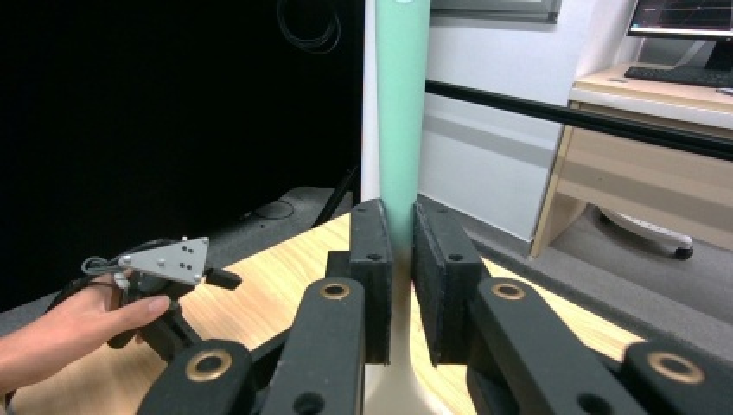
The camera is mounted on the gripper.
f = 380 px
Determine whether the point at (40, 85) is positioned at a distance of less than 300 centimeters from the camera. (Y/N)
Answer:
Y
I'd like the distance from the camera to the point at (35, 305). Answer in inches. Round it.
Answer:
49 inches
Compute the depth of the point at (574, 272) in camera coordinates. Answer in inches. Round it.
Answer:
59 inches
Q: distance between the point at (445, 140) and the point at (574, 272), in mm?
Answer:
772 millimeters
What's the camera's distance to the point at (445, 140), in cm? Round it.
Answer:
172 centimeters
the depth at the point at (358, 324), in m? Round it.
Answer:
0.06 meters
